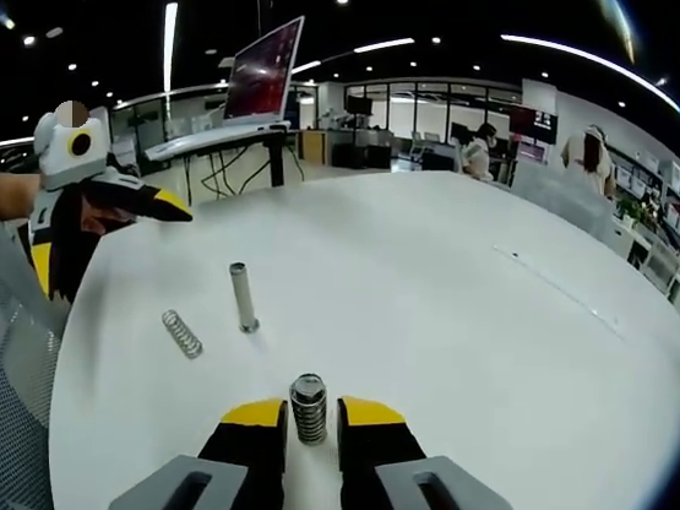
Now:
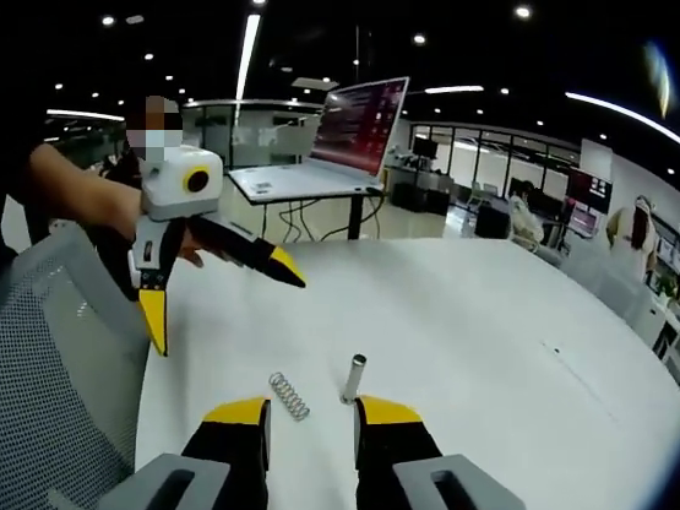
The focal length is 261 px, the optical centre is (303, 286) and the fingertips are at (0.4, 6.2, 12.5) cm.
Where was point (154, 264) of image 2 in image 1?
[46, 224]
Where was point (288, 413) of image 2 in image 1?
[181, 351]
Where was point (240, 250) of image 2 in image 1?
[130, 202]
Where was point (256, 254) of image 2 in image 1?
[144, 201]
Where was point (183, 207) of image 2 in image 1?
[72, 173]
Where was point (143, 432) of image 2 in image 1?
[60, 393]
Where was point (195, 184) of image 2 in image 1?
[79, 148]
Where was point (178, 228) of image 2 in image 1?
[74, 197]
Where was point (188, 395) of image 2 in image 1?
[101, 349]
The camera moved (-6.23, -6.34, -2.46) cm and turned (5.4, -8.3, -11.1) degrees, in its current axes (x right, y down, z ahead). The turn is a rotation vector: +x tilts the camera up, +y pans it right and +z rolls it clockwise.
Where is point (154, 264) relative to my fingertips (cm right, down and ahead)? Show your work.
Match in image 1: (46, 224)
Lens distortion: too large to triangulate
Depth by eye ≈ 18.4 cm
Right of the camera ≈ -11.9 cm
Down from the camera ≈ -1.8 cm
Offset = (right, down, depth) - fingertips = (-11.9, -1.8, 18.4) - (0.4, 6.2, 12.5) = (-12.3, -8.0, 5.9) cm
Would the fingertips close on that exact spot? no
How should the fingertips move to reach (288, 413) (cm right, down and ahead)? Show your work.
Match in image 1: (181, 351)
Lens distortion: too large to triangulate
Depth by eye ≈ 21.9 cm
Right of the camera ≈ -1.4 cm
Down from the camera ≈ 11.7 cm
Offset = (right, down, depth) - fingertips = (-1.4, 11.7, 21.9) - (0.4, 6.2, 12.5) = (-1.8, 5.5, 9.4) cm
Would the fingertips close on that exact spot? no
